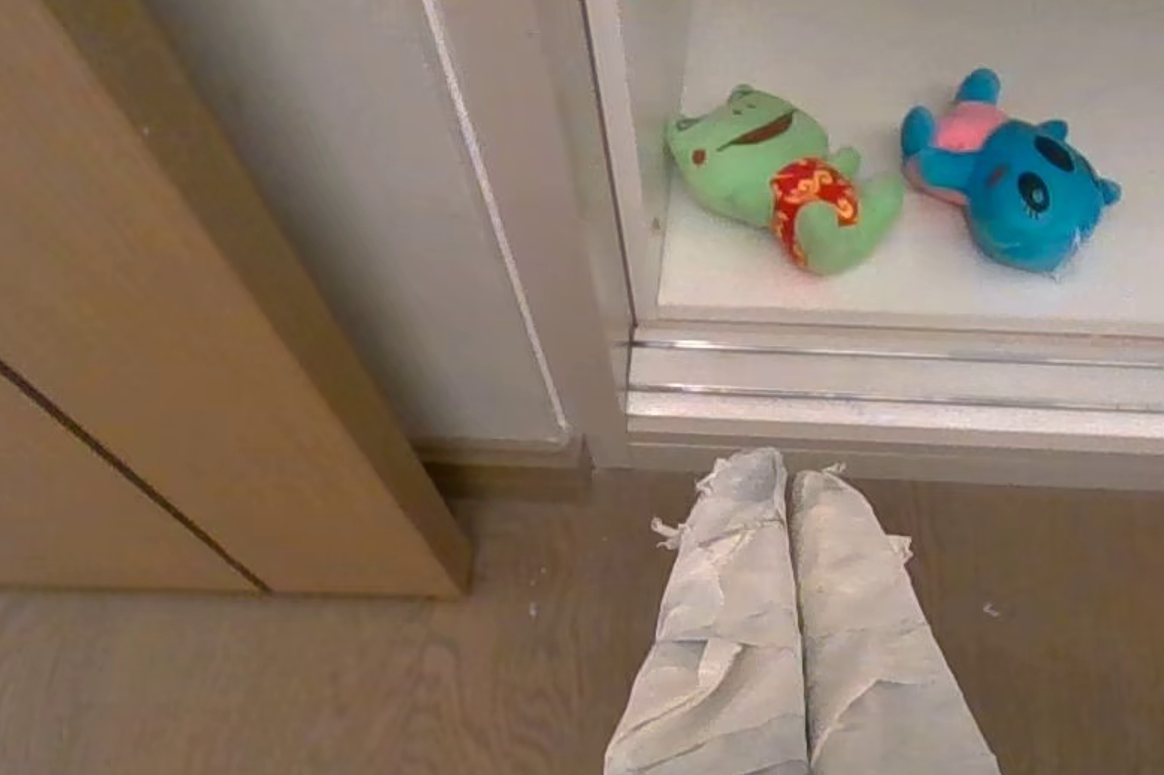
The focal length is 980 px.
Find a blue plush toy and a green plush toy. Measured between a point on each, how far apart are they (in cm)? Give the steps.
Blue plush toy: at (1000, 163), depth ~ 72.6 cm
Green plush toy: at (767, 178), depth ~ 75.1 cm
Gap in the image plane ~ 17.3 cm
Depth gap = 75.1 - 72.6 = 2.5 cm
Distance = sqrt(gap in the image plane**2 + depth gap**2) = sqrt(17.3**2 + 2.5**2) = 17.5 cm
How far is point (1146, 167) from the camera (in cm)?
82.8
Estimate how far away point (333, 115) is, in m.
0.477
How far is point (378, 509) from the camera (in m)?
0.620
